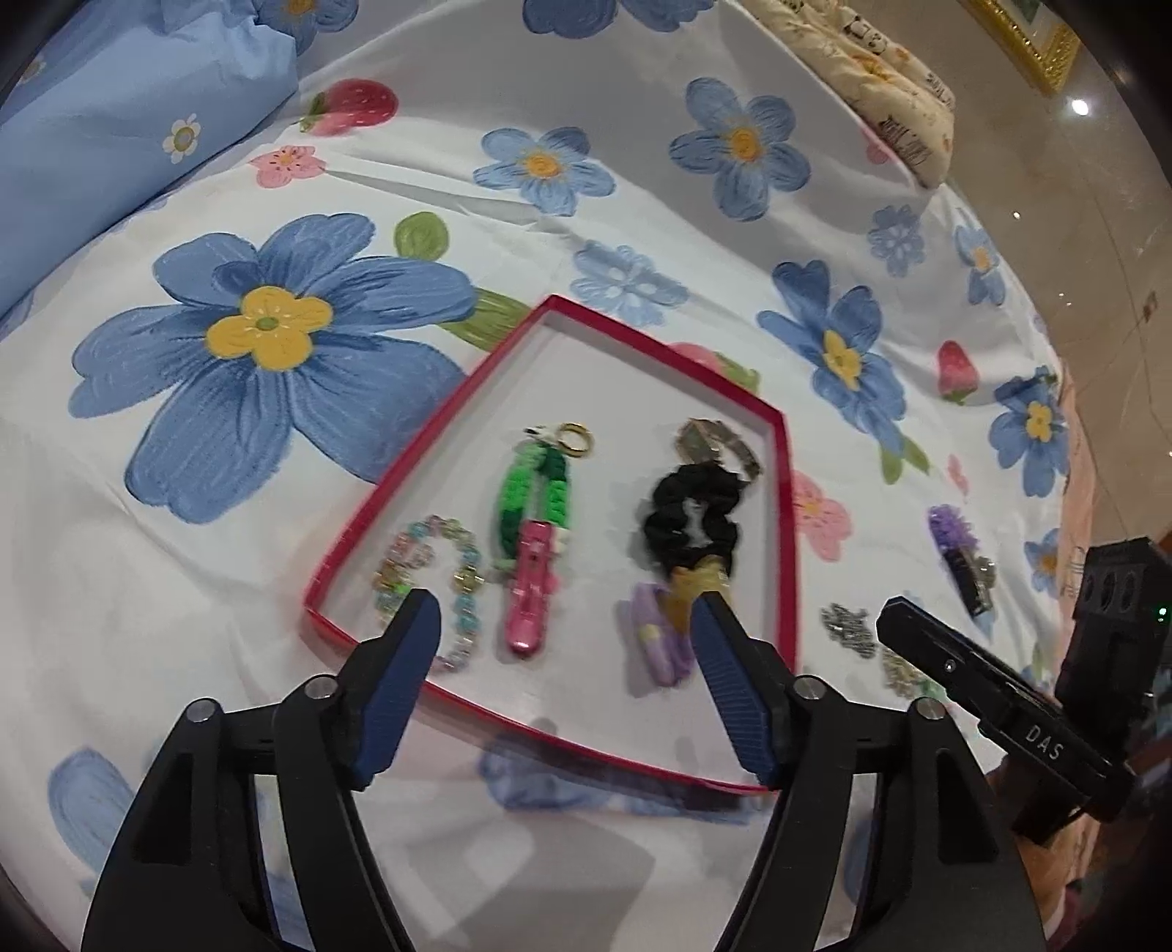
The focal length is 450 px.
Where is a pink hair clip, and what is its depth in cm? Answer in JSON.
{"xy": [529, 594], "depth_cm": 18.6}
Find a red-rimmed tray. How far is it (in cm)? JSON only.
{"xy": [782, 513], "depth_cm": 27.3}
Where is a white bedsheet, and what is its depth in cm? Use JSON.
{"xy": [587, 191], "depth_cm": 39.3}
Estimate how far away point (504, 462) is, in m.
0.241
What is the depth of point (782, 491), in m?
0.287
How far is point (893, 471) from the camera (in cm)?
40.1
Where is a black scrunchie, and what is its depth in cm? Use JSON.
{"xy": [689, 517], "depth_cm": 24.3}
